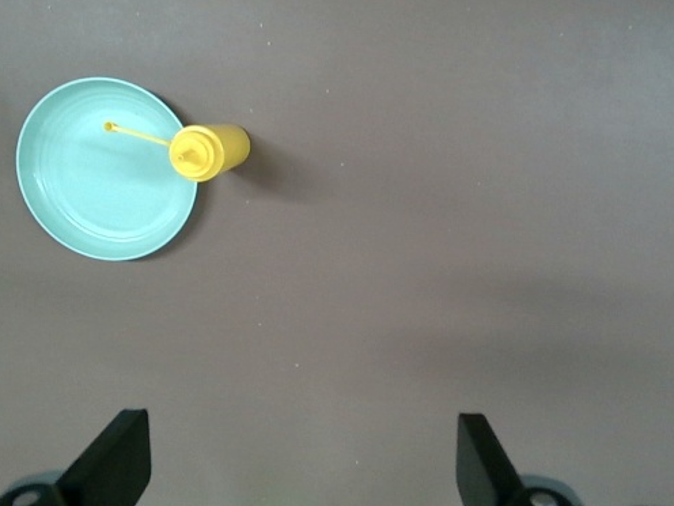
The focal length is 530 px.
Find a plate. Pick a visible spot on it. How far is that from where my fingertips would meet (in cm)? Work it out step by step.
Where the fingertips would meet: at (308, 425), depth ~ 16.4 cm
Plate: at (102, 191), depth ~ 59.0 cm
Forward = object depth - fingertip depth = 59.0 - 16.4 = 42.6 cm
Right of the fingertips ~ -26.0 cm
Down from the fingertips ~ -10.8 cm
Total distance = sqrt(forward**2 + right**2 + down**2) = sqrt(42.6**2 + (-26.0)**2 + (-10.8)**2) = 51.1 cm
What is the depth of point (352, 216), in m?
0.594
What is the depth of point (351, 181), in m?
0.587
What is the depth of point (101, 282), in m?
0.618
